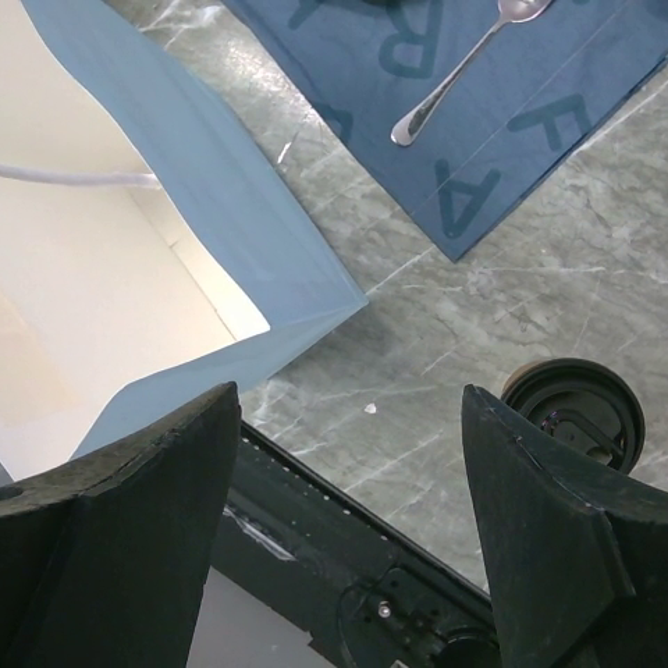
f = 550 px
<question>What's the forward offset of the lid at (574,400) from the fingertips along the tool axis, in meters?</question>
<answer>Around 0.095 m forward.</answer>
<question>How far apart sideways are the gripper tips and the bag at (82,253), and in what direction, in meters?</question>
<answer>Maybe 0.159 m left.</answer>
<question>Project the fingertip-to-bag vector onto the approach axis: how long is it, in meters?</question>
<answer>That'd be 0.151 m.</answer>
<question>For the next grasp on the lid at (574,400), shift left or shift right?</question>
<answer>Right, no doubt.</answer>
